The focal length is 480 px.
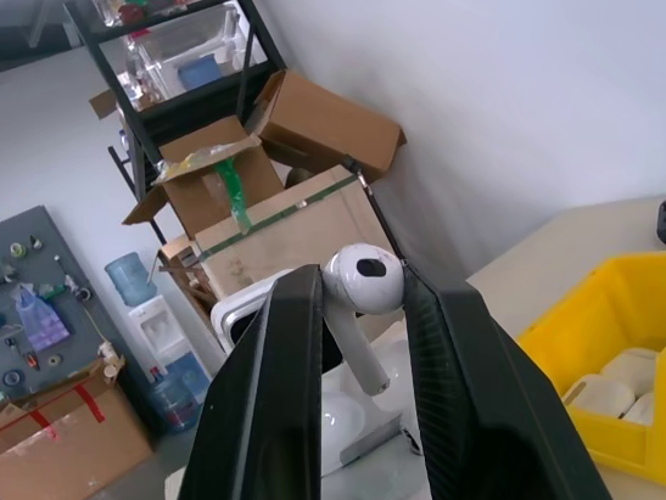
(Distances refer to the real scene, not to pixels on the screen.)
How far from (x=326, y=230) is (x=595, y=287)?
705 millimetres

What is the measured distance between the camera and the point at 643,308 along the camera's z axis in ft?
1.330

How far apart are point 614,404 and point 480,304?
0.311m

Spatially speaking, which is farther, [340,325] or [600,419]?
[600,419]

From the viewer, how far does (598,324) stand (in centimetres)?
38.6

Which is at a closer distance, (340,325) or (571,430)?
(571,430)

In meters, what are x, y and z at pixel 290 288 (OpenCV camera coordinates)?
(-0.007, 0.007, 0.083)

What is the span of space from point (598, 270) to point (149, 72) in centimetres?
122.1

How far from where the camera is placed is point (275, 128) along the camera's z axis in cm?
104.1

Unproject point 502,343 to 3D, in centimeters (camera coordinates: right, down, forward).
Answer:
(2.4, 1.3, 6.8)

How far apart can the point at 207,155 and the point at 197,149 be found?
0.193m

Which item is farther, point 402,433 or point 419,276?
point 402,433

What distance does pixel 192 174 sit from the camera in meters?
1.004

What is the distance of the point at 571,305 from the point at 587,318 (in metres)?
0.018

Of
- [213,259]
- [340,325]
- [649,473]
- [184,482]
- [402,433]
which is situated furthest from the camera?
[213,259]

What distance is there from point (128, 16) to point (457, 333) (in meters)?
1.396

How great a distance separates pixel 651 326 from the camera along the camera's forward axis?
0.404 m

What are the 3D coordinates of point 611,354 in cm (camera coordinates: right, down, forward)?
(22.6, 8.5, 38.4)

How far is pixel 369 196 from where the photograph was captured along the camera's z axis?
43.28 inches

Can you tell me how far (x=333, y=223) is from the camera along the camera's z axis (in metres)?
1.062

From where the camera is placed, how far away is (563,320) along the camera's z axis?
0.373m

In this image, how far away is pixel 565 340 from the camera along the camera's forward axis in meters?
0.369

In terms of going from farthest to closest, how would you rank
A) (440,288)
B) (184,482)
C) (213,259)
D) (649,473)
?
(213,259)
(649,473)
(440,288)
(184,482)
